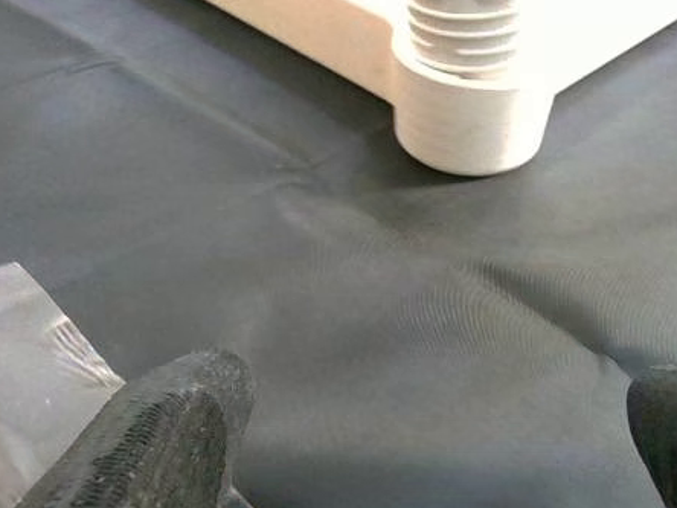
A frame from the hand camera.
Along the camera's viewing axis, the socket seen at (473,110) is 20 cm out.
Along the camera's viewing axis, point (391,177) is 23 cm out.
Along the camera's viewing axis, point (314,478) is 14 cm out.
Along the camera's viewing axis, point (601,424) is 15 cm out.
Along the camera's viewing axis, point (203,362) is 9 cm out.
